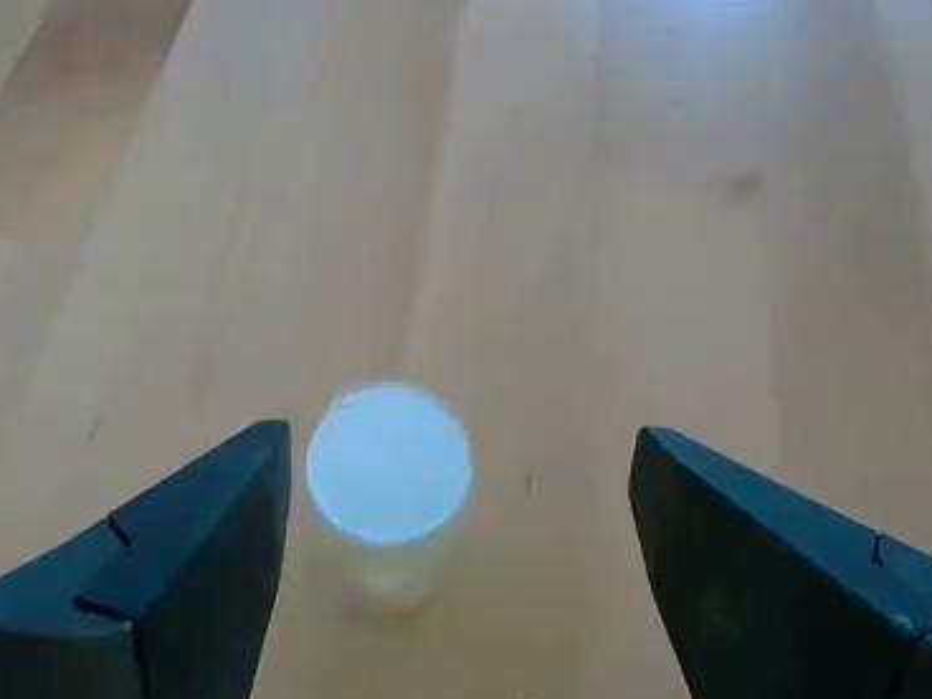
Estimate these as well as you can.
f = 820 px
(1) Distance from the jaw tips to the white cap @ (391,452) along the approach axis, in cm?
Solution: 2.2
